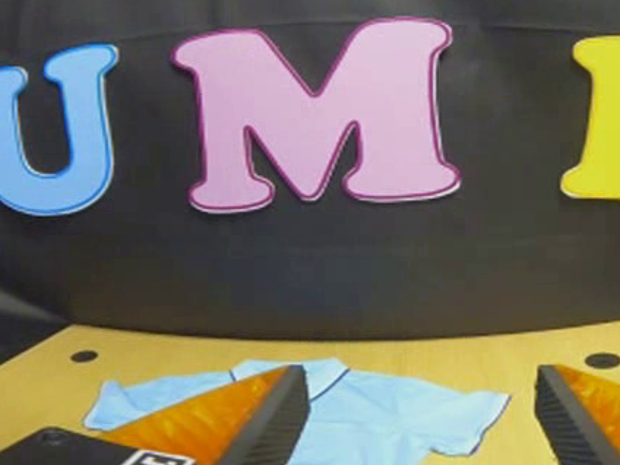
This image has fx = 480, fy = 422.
1. What is the depth value of pixel (436, 123)? (Unit: centimetres)
Approximately 57.3 centimeters
2. Can you tell how far pixel (489, 95) is from the camera? (Unit: centimetres)
Approximately 55.3 centimeters
3. Which object lies further away from the lens, pixel (75, 106) or pixel (67, 297)?
Pixel (67, 297)
4. Would pixel (76, 253) be farther from the viewpoint than pixel (165, 9)? Write 1 for yes and 0 for no.
1
5. Looking at this photo, what's the depth of pixel (341, 165)? (Unit: centimetres)
Approximately 61.7 centimeters
